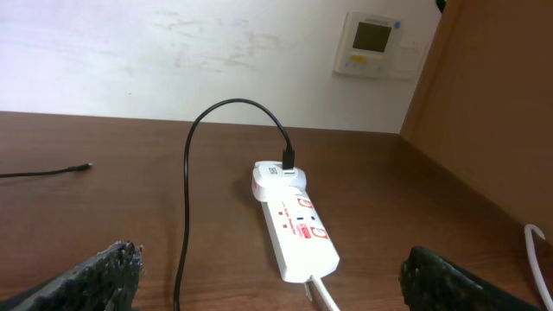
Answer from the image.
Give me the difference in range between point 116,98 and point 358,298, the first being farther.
Around 0.257 meters
